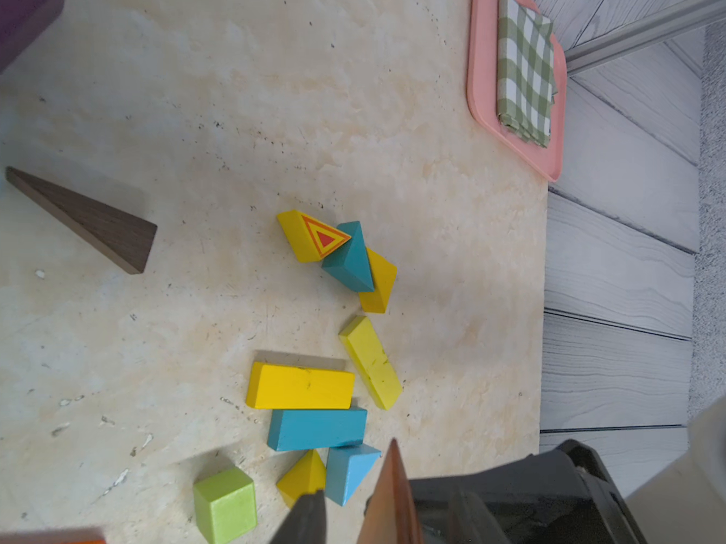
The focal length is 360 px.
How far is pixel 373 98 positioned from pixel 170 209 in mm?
218

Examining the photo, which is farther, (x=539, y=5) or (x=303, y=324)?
(x=539, y=5)

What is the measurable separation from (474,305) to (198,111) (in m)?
0.38

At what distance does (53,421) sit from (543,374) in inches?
27.81

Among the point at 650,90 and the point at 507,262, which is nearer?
the point at 507,262

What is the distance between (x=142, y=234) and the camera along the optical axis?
19.9cm

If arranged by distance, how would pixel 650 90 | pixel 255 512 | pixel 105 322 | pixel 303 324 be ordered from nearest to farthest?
pixel 105 322 → pixel 255 512 → pixel 303 324 → pixel 650 90

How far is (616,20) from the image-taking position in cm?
61.8

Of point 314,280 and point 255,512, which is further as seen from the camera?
point 314,280

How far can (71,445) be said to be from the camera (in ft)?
0.65

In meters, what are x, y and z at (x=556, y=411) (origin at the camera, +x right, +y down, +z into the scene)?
(0.363, 0.246, 0.654)

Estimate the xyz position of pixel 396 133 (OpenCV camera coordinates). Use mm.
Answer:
(35, -132, 384)

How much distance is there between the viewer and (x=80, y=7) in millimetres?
211

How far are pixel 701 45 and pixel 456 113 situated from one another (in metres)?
0.45

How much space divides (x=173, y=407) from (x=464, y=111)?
1.452ft

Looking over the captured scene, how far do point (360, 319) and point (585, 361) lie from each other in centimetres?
51.4

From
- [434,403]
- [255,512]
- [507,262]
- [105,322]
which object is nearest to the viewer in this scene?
[105,322]

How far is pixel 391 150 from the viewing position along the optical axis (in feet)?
1.25

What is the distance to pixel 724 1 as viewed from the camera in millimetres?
526

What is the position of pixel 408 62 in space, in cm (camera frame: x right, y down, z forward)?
(5.0, -20.6, 39.9)

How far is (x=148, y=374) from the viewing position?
224 mm

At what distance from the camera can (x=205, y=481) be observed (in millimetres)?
237

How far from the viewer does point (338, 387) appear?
1.007 ft
